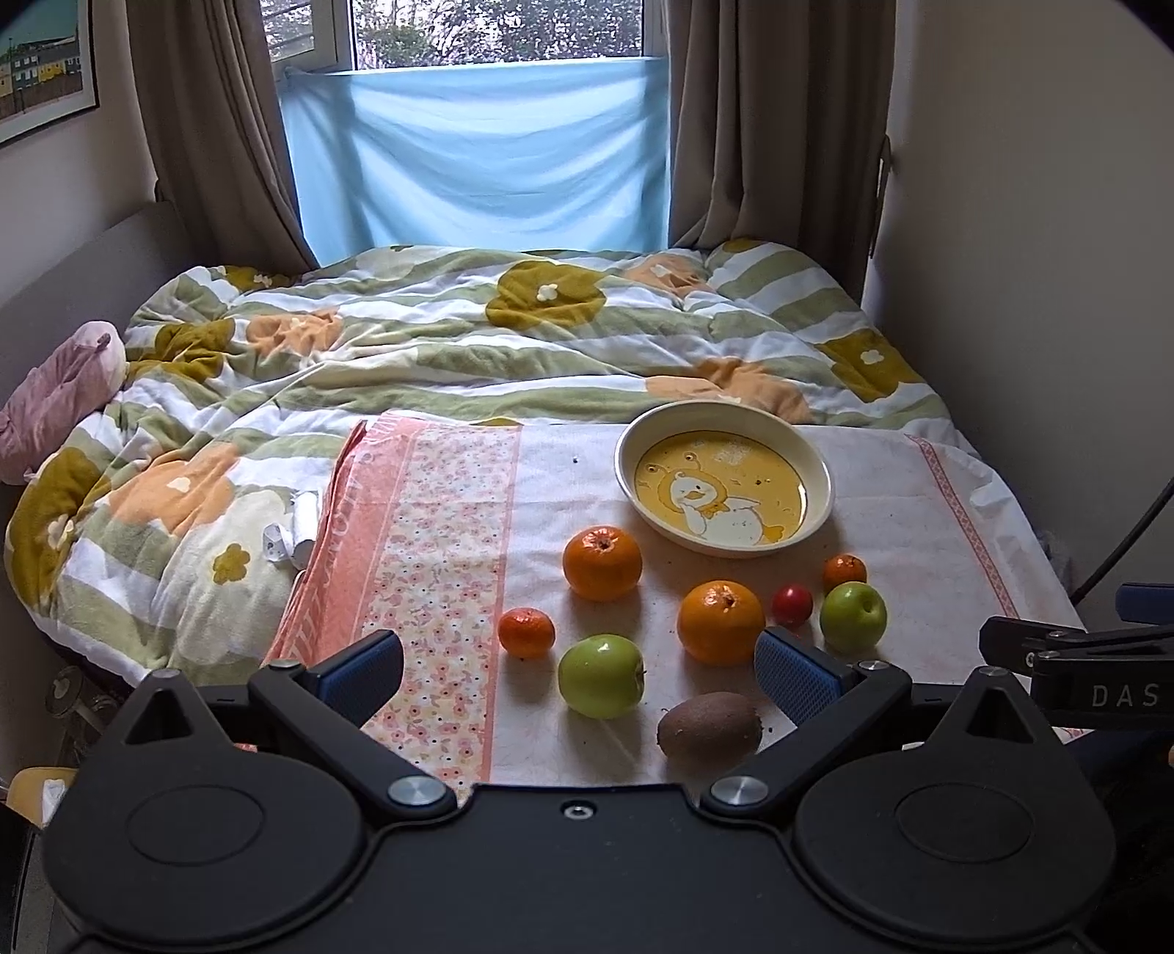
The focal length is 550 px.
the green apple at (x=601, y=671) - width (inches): 2.1
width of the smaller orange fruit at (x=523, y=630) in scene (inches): 1.5
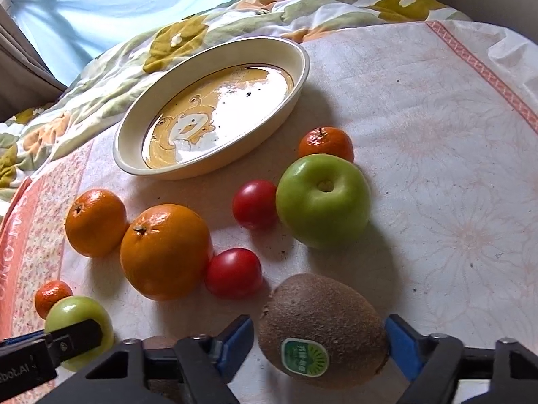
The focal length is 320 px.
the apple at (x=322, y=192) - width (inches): 1.9
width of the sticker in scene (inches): 0.7
